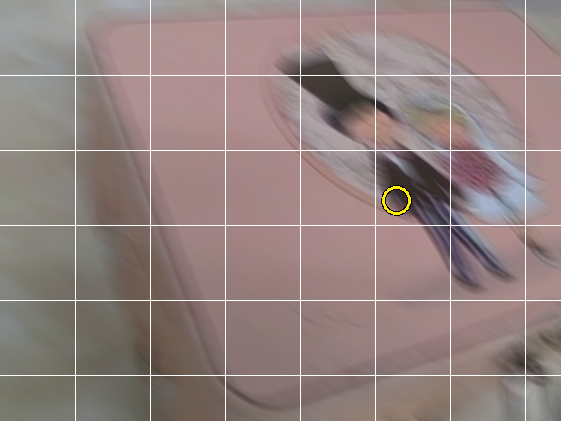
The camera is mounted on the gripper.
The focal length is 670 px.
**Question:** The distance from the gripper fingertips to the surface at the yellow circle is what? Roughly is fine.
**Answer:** approx. 157 mm

